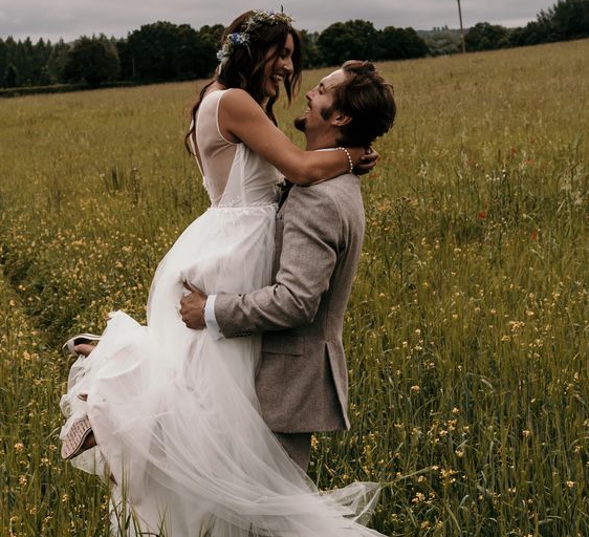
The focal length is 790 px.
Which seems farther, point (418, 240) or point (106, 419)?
point (418, 240)

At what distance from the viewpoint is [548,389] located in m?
4.06

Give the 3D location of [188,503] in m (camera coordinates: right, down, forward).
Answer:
(-0.39, 0.87, 2.91)

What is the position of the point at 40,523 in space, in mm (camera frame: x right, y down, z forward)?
(-1002, 1006, 3076)

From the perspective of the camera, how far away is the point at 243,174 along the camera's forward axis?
9.93 feet

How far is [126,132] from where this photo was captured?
19924mm

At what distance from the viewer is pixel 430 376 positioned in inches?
174

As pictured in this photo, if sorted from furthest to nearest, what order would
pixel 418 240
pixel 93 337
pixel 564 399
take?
pixel 418 240
pixel 564 399
pixel 93 337

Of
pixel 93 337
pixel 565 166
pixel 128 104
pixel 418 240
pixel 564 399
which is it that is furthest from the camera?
pixel 128 104

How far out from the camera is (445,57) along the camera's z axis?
50.0 metres

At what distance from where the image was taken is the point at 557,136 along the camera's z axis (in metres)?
10.9

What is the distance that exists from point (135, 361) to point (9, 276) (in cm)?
620

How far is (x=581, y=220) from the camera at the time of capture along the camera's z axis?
6.93 m

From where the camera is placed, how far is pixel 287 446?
2972 mm

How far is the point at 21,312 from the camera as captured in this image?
6.89 meters

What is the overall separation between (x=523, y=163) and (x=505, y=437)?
18.1 ft

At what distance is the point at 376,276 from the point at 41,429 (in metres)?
2.84

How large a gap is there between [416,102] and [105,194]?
10.2 metres

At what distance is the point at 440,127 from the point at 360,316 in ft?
29.3

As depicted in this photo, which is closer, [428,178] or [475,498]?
[475,498]

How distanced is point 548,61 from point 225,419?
29900 mm

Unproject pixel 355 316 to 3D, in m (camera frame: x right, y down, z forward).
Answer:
(0.41, 0.32, 5.31)

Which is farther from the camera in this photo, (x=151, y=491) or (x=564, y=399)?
(x=564, y=399)
